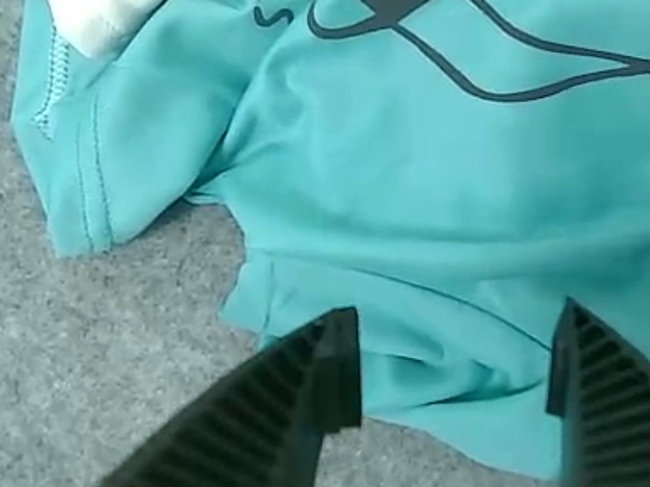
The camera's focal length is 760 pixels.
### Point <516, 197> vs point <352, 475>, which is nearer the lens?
Point <516, 197> is closer.

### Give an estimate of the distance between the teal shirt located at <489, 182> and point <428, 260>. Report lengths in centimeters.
Looks like 2.8cm.

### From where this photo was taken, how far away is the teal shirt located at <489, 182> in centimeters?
Estimated at 21.1cm.

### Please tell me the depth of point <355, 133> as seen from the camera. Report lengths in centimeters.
I'd estimate 22.4cm.

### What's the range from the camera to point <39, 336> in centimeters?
It's roughly 27.2cm from the lens.

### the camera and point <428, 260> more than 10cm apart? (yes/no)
yes

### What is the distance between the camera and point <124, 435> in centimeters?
26.7cm or so.

